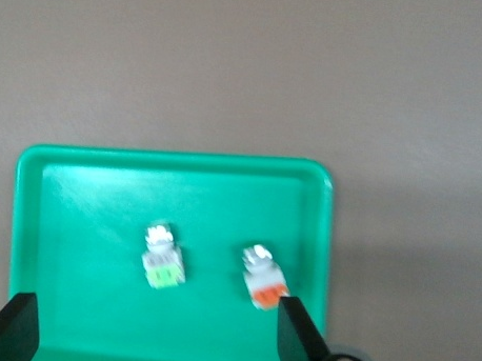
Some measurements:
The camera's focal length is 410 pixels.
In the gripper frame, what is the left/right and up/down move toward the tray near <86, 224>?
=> 3.9 in to the left / 1.2 in down.
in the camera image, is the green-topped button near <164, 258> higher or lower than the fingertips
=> Higher.
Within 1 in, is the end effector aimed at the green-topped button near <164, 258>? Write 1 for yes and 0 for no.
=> 0
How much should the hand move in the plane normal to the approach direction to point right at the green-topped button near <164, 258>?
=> 0.4 in to the left / 2.2 in down.
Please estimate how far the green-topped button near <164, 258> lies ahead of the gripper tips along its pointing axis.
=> 9.9 in.
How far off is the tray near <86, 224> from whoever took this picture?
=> 18.0 in.
